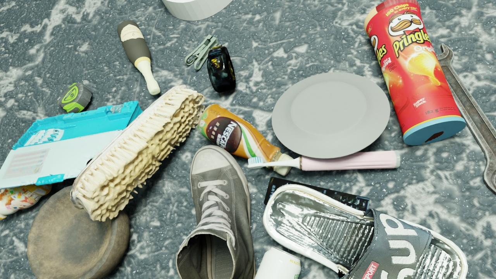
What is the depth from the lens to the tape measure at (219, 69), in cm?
63.3
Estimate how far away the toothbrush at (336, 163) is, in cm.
52.9
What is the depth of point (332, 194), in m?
0.52
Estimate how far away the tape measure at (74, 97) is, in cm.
72.0
